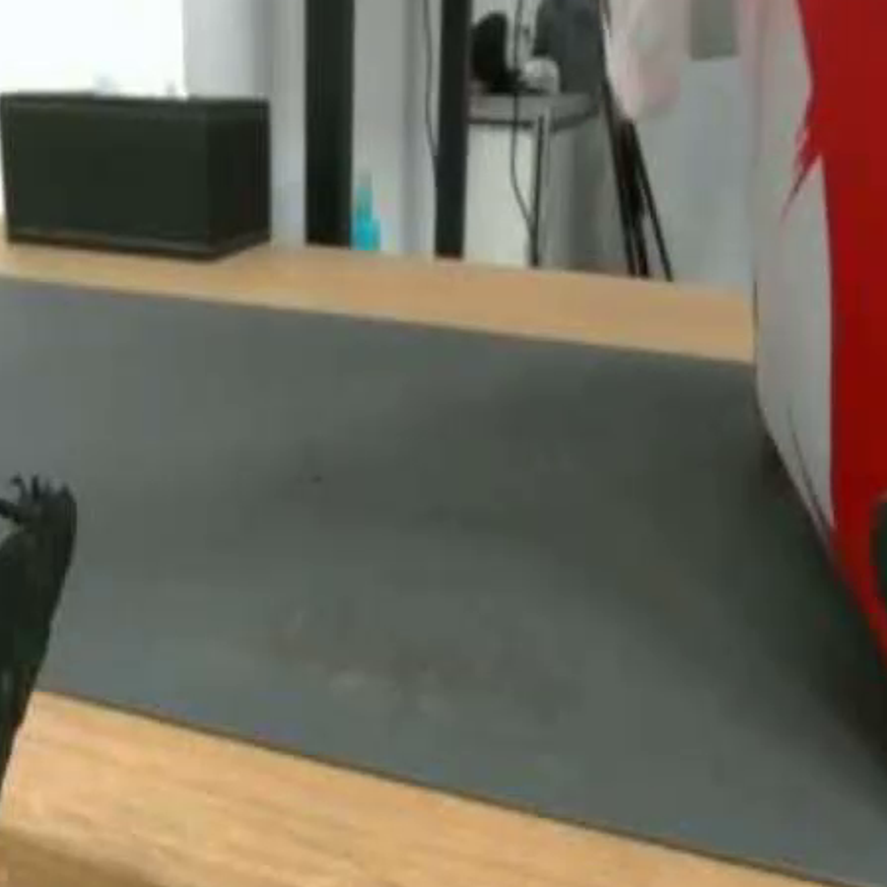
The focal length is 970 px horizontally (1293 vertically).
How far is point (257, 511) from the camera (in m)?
0.38
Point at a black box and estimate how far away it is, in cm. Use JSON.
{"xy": [103, 170], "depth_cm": 80.6}
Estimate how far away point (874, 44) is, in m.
0.23
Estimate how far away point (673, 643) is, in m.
0.31
